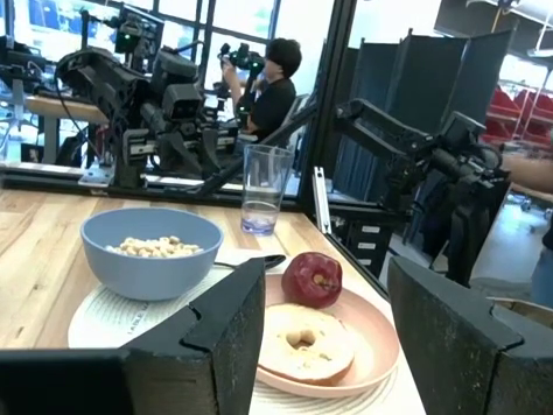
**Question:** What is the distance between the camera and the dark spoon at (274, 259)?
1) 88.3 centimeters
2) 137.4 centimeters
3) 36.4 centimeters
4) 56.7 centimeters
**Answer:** 4

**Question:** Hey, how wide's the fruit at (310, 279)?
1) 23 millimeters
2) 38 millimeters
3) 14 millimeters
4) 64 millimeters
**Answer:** 4

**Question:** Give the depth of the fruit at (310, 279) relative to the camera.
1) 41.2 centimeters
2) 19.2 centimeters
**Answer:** 1

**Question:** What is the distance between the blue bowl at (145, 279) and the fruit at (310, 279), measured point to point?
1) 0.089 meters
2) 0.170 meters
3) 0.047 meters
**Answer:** 2

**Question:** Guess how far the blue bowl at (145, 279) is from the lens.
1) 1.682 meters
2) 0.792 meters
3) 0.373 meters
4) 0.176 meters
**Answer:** 3

